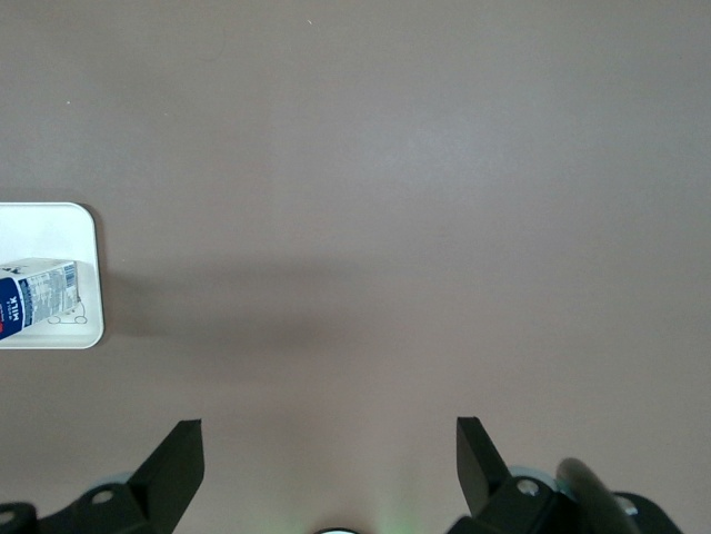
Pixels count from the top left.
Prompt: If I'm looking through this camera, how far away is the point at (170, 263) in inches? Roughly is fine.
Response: 25 in

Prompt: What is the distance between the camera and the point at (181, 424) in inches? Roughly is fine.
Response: 6 in

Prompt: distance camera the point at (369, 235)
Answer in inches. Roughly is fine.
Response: 25 in

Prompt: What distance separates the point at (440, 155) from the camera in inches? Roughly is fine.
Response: 24 in

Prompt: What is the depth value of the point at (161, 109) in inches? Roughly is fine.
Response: 24 in

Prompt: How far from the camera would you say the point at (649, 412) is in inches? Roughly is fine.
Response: 26 in

